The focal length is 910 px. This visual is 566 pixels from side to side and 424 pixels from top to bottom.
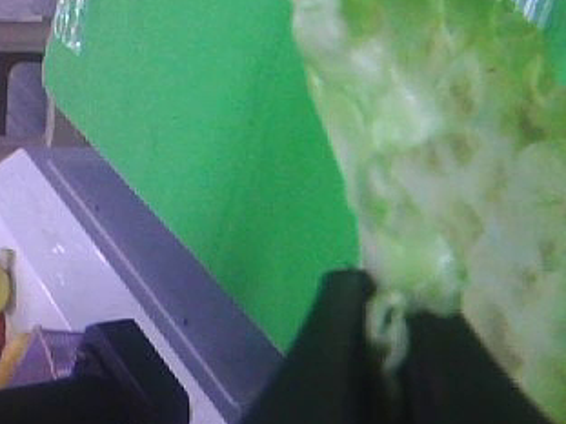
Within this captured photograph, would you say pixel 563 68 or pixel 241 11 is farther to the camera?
pixel 241 11

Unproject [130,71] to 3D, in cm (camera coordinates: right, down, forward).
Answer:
(-11.0, -10.1, 65.8)

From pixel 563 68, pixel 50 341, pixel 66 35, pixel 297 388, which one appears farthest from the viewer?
pixel 50 341

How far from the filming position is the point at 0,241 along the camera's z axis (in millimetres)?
1390

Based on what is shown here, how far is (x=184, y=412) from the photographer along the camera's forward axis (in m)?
0.586

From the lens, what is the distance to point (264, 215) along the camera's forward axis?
537 mm

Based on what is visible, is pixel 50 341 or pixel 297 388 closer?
pixel 297 388

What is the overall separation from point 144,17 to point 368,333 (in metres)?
0.571

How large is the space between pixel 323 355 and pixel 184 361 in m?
1.145

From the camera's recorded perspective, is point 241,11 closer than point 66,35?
Yes

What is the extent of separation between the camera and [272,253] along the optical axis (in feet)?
1.750

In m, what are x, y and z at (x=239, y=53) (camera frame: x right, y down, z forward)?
(-0.027, -0.097, 0.555)

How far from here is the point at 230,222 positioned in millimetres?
565

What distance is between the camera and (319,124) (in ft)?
1.635

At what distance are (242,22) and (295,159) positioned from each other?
0.099 meters

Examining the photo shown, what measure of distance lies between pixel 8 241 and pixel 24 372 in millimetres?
256

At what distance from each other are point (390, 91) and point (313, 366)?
0.038m

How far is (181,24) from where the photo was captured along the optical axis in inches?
23.79

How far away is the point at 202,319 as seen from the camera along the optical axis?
128.8 centimetres

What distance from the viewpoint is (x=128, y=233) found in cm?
142.8

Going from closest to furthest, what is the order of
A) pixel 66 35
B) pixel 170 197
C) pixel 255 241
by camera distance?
pixel 255 241 < pixel 170 197 < pixel 66 35

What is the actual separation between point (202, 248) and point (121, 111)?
14.1cm

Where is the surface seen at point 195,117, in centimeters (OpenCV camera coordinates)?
(-5.7, -6.1, 59.3)
